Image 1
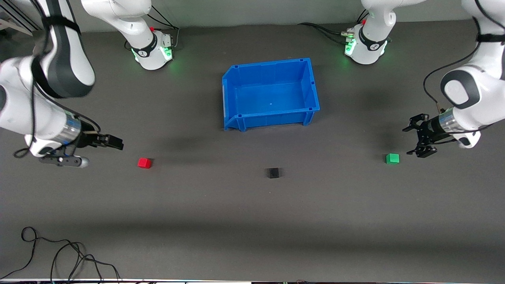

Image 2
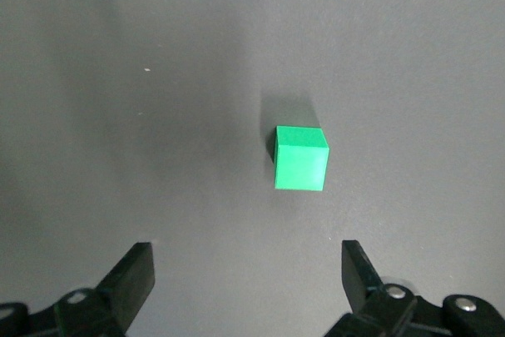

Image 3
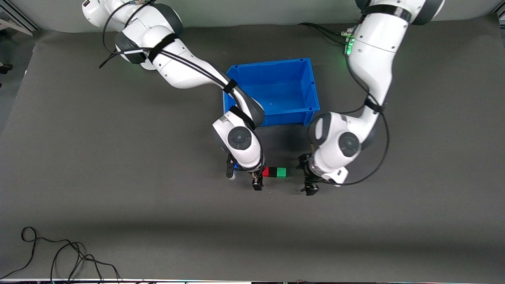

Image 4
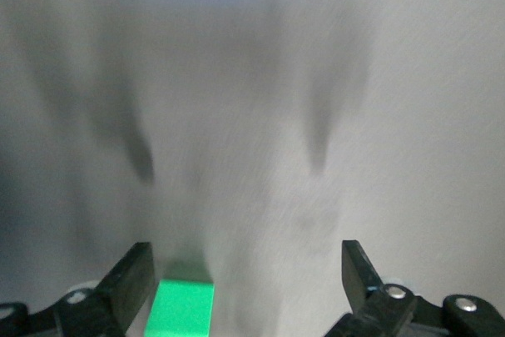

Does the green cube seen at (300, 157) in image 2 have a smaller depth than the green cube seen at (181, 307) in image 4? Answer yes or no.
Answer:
no
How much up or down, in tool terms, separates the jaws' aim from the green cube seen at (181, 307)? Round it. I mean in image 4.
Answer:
4 centimetres down
